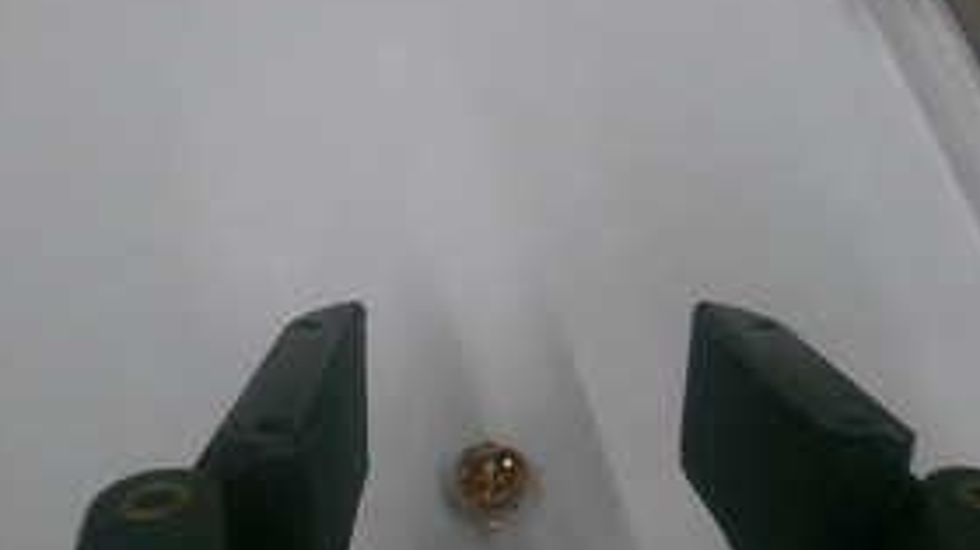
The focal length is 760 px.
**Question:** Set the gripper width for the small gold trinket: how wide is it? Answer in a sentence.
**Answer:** I'd say 1.1 cm.

